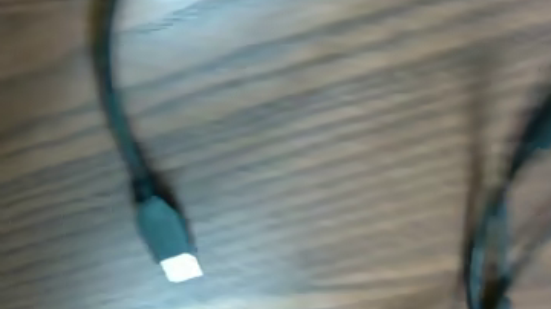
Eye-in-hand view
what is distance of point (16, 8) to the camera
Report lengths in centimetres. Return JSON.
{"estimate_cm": 14.4}
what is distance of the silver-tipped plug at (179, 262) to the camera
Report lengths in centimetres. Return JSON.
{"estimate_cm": 18.7}
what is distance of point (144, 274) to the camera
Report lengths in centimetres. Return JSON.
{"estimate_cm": 18.7}
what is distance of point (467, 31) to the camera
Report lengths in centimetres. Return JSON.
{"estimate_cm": 19.7}
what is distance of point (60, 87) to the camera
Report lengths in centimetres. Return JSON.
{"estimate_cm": 15.5}
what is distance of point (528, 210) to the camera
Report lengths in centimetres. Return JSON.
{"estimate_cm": 23.8}
